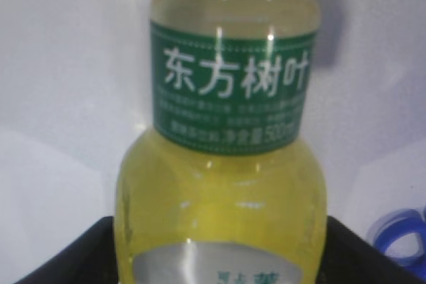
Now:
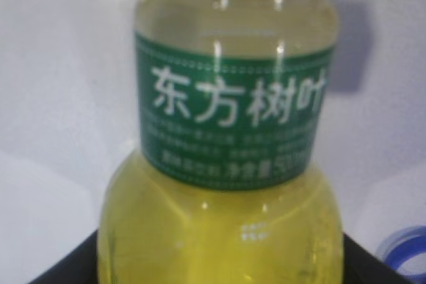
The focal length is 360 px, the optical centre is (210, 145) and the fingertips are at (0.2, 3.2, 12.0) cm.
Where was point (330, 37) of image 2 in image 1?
[312, 24]
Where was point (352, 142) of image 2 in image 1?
[338, 127]
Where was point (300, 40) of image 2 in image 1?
[286, 25]
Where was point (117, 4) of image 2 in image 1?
[135, 2]
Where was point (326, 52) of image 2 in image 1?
[308, 37]
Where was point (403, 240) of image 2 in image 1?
[391, 223]
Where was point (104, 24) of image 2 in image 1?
[122, 20]
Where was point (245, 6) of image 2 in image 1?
out of view
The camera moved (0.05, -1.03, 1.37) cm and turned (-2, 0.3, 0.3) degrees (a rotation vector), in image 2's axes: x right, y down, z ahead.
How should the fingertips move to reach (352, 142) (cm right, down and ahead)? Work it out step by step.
Match in image 1: (338, 127)
Lens distortion: small
With the camera's turn undone = (338, 127) rotated by (2, -0.3, -0.3) degrees = (336, 114)
Disparity in y = 114 - 142 = -28 px
Pixels from centre = 114 - 145 = -31 px
Depth = (focal length * move down - pixels from centre * move ahead) / disparity = (360 * (-1.03) - (-31) * 1.37) / (-28) = (-370.8 - (-42.47)) / (-28) = -328.33 / (-28) = 11.7 cm
Right of the camera = (x - centre x) * depth / focal length = (352 - 210) * 11.7 / 360 = 4.6 cm
Down from the camera = (y - centre y) * depth / focal length = (142 - 145) * 11.7 / 360 = -0.1 cm
From the fingertips = (right, down, depth) - fingertips = (4.6, -0.1, 11.7) - (0.2, 3.2, 12.0) = (4.4, -3.3, -0.3) cm
Between the fingers? no
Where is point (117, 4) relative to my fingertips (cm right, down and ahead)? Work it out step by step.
Match in image 1: (135, 2)
Lens distortion: small, but the parallax is too slight for a reliable depth
Depth ~ 10.1 cm
Right of the camera = (x - centre x) * depth / focal length = (117 - 210) * 10.1 / 360 = -2.6 cm
Down from the camera = (y - centre y) * depth / focal length = (4 - 145) * 10.1 / 360 = -4.0 cm
From the fingertips = (right, down, depth) - fingertips = (-2.6, -4.0, 10.1) - (0.2, 3.2, 12.0) = (-2.8, -7.2, -1.9) cm
Between the fingers? no
